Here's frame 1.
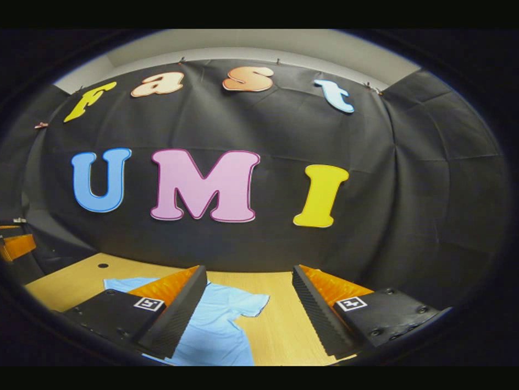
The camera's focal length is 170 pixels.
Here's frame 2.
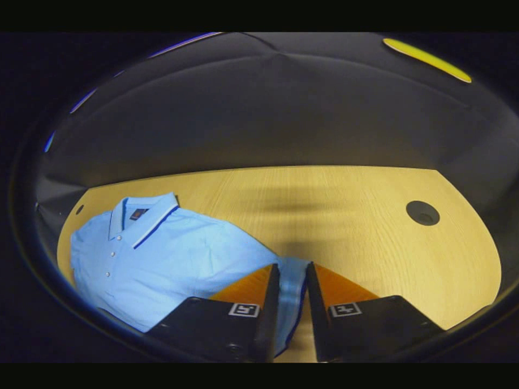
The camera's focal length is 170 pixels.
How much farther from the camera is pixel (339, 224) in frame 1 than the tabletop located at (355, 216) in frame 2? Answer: 49.2 centimetres
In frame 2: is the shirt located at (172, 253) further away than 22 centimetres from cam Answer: No
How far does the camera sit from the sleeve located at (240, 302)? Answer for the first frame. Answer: 45.2 centimetres
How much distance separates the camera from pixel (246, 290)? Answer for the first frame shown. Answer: 54.6 centimetres
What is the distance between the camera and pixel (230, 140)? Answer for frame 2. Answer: 25.6 centimetres
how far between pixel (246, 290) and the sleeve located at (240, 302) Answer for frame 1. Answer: 9.6 centimetres
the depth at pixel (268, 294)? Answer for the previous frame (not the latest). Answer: 51.7 centimetres
